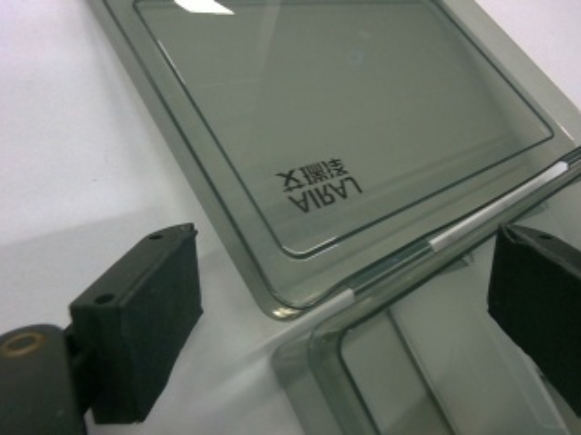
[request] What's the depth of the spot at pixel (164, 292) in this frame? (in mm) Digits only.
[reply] 79
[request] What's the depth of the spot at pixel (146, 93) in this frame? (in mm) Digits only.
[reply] 126
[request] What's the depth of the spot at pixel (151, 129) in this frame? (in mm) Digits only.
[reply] 126
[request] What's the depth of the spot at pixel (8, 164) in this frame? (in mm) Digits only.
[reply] 105
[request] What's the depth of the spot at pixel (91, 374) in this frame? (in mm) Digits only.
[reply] 66
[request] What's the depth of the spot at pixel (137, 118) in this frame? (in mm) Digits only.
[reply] 125
